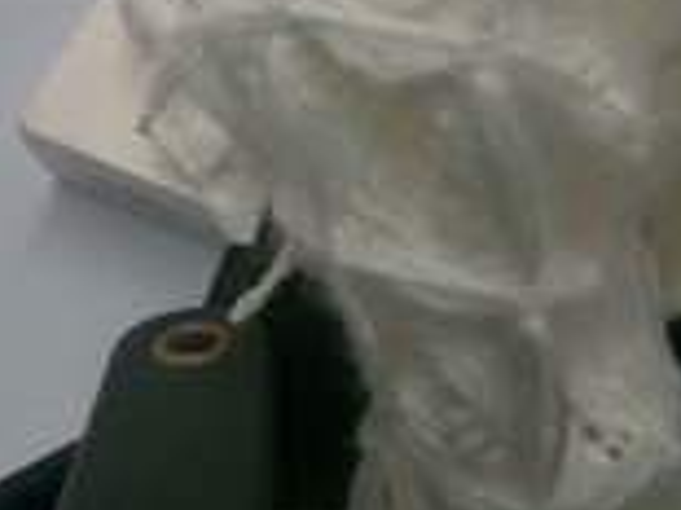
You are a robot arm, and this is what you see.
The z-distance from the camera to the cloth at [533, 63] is 62 mm.
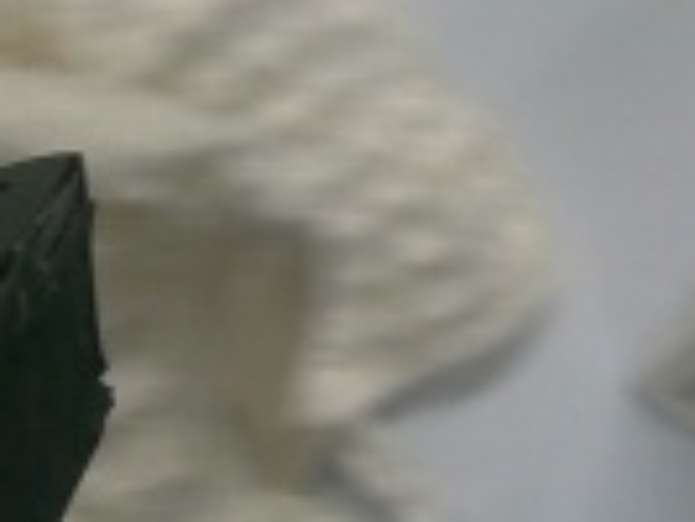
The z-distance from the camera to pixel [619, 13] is 260 mm.
